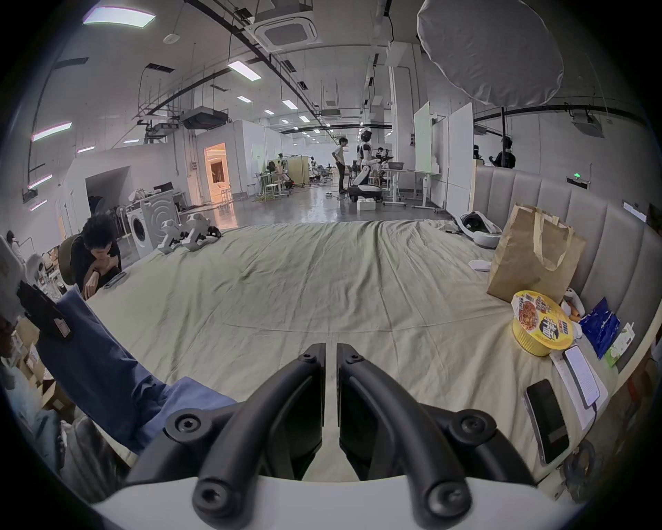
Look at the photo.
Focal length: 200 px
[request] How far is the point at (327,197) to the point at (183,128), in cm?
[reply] about 612.7cm
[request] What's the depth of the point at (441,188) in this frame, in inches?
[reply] about 124.9in
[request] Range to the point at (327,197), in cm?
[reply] about 489.8cm
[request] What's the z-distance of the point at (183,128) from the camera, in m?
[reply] about 4.565m
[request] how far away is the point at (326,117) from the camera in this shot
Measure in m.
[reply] about 6.036m
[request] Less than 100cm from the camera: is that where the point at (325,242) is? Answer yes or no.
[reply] yes
